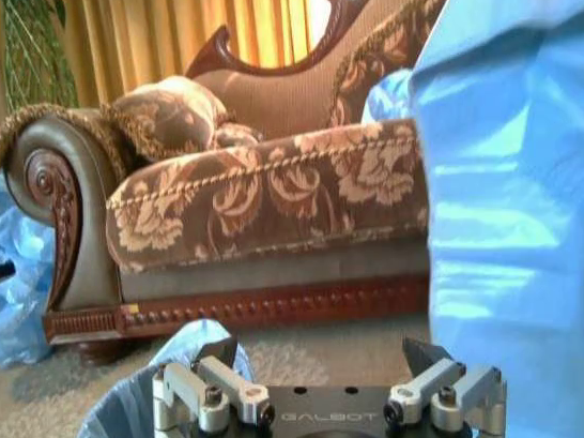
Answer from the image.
**If I'm looking through this camera, how far away is pixel (x=10, y=397)?**
Approximately 105.6 cm

**Where along the depth axis is pixel (x=137, y=135), counting from the camera?**
Approximately 106.8 cm

**Say the depth of pixel (x=8, y=398).**
Approximately 105.0 cm

**From where this photo was taken, how far away is pixel (x=259, y=293)?**
Approximately 102.1 cm

